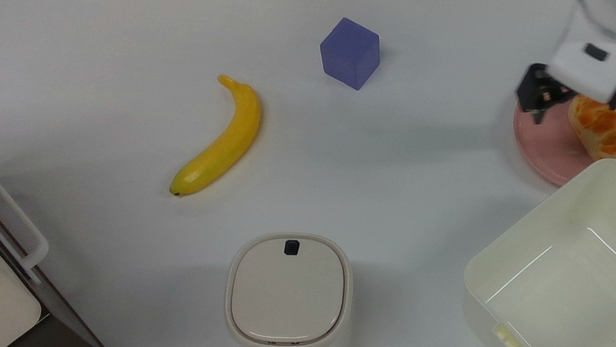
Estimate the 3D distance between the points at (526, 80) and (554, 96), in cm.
3.7
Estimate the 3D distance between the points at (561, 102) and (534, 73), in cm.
5.4
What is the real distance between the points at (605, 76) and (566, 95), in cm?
13.2
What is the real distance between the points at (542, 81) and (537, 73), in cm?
1.1
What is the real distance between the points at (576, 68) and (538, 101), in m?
0.151
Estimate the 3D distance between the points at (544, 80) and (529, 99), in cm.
3.5
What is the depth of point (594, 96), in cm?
64.0
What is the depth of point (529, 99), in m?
0.765
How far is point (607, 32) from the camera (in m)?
0.626
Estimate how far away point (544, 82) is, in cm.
73.5
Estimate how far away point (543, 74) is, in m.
0.738
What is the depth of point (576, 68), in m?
0.635
